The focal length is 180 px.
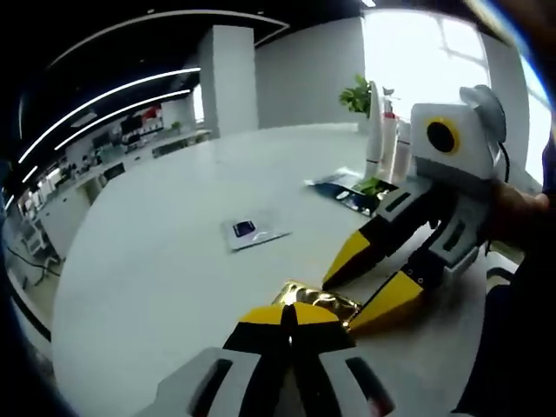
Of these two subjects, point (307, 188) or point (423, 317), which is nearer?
point (423, 317)

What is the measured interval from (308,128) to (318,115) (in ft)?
5.332

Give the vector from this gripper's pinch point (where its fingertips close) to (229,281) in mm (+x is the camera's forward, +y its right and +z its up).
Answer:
(15, -44, -1)

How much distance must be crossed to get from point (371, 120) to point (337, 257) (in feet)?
0.859

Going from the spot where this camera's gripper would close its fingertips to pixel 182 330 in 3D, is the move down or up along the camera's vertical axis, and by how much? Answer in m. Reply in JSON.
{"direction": "down", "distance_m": 0.030}

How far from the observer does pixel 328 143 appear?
23.32 inches

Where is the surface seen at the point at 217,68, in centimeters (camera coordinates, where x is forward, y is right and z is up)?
(182.5, -98.4, 214.3)

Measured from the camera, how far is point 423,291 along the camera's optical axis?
7.4 cm

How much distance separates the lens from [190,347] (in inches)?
3.47

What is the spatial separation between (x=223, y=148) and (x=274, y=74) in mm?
2854

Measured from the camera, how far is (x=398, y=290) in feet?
0.269

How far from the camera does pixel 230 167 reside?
15.75 inches

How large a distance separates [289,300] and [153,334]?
11.2 centimetres

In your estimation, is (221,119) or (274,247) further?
(221,119)

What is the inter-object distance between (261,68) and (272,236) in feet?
11.734

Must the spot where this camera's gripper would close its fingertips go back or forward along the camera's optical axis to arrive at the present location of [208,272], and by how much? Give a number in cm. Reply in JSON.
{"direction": "forward", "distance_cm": 2.2}

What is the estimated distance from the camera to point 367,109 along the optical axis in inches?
30.99

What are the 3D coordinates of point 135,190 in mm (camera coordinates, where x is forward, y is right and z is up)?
(348, -384, 71)

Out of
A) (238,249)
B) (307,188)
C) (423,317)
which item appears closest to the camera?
(423,317)

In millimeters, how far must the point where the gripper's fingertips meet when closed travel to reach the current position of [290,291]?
9

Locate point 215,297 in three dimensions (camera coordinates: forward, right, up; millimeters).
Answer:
(125, -55, -61)

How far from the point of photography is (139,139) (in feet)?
10.169

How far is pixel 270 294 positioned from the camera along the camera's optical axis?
0.420 feet

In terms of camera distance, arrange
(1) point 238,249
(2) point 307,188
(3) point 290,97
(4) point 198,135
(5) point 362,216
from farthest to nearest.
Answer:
(3) point 290,97 > (4) point 198,135 > (2) point 307,188 > (5) point 362,216 > (1) point 238,249

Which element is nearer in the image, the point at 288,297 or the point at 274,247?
the point at 288,297

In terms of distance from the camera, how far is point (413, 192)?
12.5 centimetres

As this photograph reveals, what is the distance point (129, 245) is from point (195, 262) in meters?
0.122
